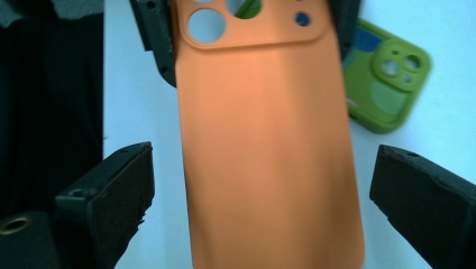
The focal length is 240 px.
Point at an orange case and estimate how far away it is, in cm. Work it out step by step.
Pixel: (273, 201)
Edges: (182, 141), (348, 126)
Size in pixels = √((348 − 182)² + (141 − 126)²) = 167 px
True size ≈ 8.0 cm
Distance = focal length × true size / size in pixels = 240 × 8.0 / 167 = 11.5 cm
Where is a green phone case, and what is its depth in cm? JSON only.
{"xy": [387, 64], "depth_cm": 19.1}
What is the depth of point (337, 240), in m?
0.111
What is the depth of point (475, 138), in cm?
19.2
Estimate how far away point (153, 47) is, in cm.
10.7
